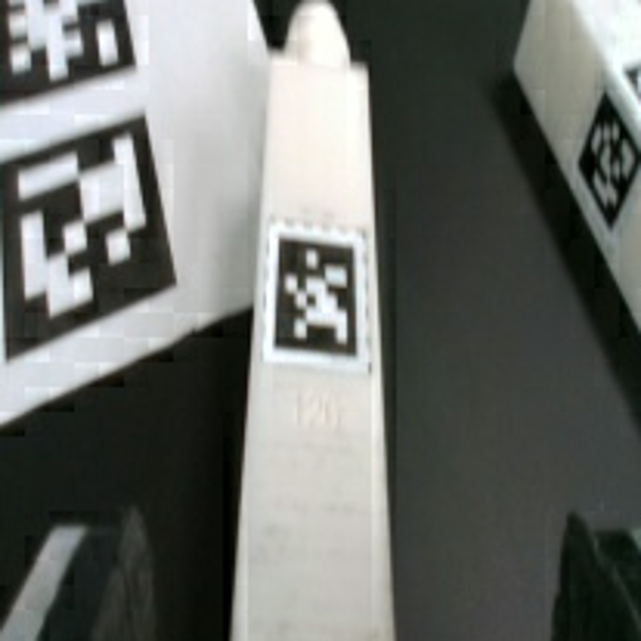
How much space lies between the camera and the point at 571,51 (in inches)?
7.10

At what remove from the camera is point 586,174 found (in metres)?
0.180

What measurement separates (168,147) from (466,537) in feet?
0.402

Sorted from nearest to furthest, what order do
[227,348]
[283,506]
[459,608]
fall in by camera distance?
[283,506]
[459,608]
[227,348]

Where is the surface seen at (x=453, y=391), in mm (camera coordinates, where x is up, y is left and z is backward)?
(-12, -41, -151)

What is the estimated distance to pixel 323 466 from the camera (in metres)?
0.104

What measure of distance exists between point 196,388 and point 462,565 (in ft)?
0.259

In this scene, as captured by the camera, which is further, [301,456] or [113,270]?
[113,270]

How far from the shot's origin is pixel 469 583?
130mm

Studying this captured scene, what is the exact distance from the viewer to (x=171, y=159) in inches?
6.79

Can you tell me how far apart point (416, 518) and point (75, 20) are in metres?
0.166

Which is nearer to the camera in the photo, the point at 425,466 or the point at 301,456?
the point at 301,456

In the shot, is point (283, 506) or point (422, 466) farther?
point (422, 466)

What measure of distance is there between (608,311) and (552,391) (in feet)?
0.109

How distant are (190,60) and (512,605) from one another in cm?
15.5

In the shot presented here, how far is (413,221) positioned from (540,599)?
8.0 cm

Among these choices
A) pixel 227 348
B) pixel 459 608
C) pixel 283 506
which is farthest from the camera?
pixel 227 348

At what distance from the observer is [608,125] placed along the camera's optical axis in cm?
16.9

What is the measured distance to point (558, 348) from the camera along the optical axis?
161 mm

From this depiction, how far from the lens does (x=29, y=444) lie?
0.131 metres

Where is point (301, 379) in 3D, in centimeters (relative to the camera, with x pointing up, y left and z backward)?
(-0.8, 0.4, -11.1)

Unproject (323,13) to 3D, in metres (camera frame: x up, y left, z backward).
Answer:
(0.061, -0.001, -0.172)

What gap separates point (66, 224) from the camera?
158 mm
